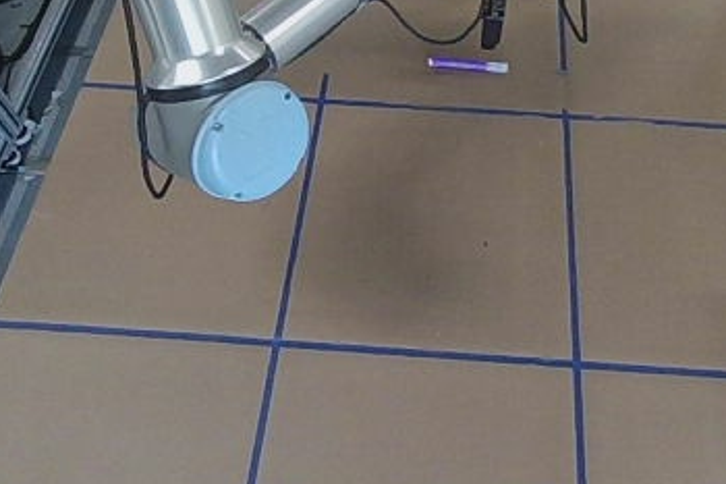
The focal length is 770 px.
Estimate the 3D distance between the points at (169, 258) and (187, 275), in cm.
4.0
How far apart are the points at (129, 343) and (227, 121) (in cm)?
50.7
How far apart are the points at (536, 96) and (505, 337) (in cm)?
41.4
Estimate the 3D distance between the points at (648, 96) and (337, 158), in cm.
52.0
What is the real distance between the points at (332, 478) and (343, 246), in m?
0.309
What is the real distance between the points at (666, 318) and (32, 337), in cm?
85.7
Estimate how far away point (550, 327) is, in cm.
103.6
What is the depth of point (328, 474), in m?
0.931
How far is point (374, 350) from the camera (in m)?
1.020
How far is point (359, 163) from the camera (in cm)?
118.7
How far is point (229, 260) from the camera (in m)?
1.092
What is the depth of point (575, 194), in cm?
115.6
